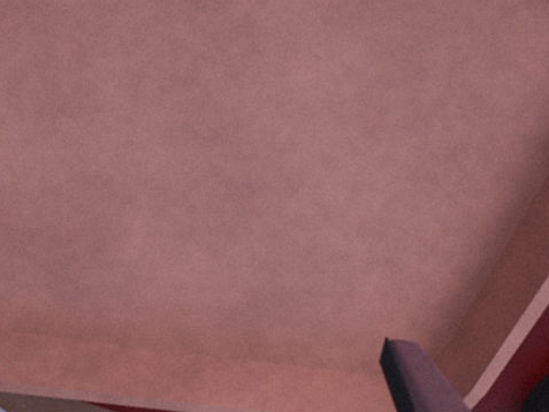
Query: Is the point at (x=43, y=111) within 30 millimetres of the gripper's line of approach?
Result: nope
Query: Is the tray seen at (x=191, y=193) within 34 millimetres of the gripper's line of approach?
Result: yep
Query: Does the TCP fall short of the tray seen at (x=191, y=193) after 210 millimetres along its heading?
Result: nope
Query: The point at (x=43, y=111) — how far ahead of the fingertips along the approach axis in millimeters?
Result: Around 101 millimetres forward.
